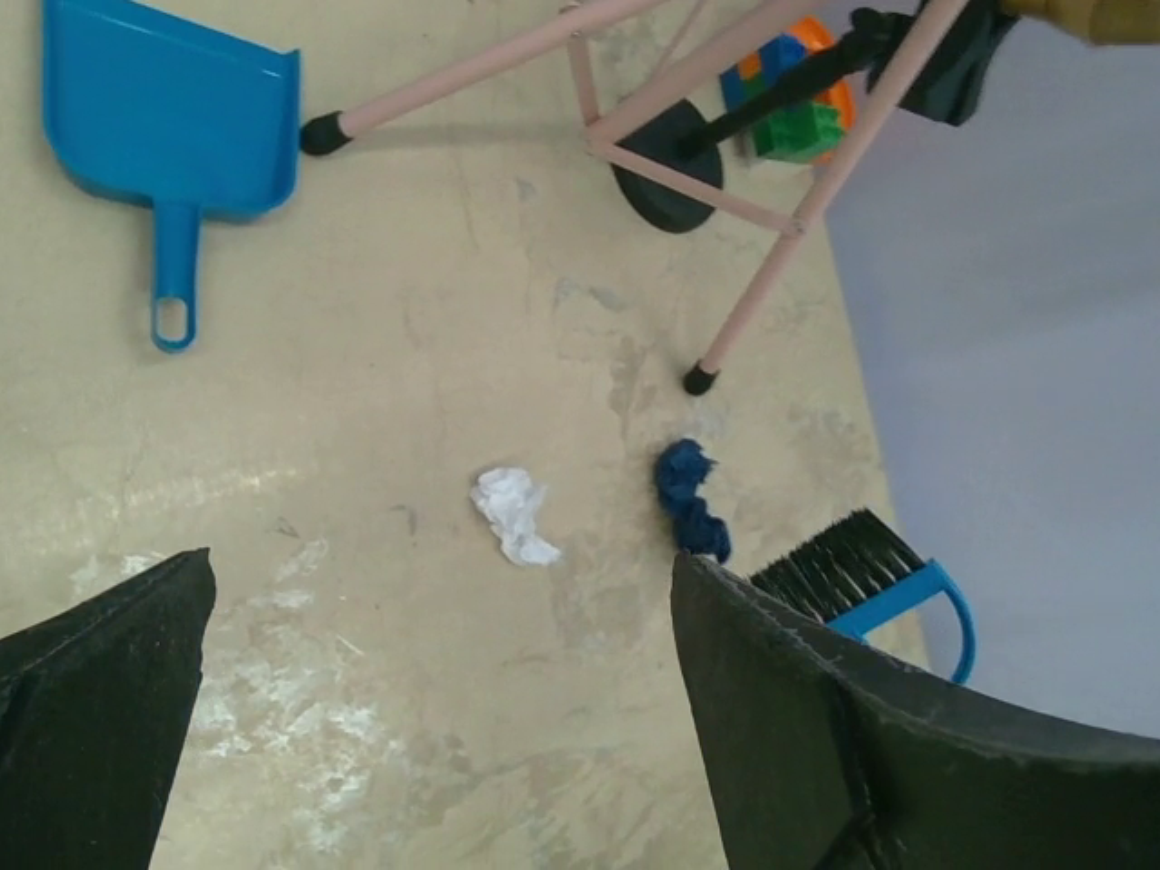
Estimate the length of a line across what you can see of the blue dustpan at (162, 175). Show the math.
Physical span: about 10.6 cm
Endpoints: (71, 175), (294, 175)
Apparent span = 294 - 71 = 223 px
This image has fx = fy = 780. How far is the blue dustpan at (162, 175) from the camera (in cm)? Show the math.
Distance = focal length * physical span / apparent span = 780 * 10.6 / 223 = 37.1 cm
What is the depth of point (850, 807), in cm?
7.8
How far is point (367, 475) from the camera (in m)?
0.42
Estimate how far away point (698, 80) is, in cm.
43.5
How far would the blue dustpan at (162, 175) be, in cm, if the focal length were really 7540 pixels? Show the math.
Distance = focal length * physical span / apparent span = 7540 * 10.6 / 223 = 358.4 cm
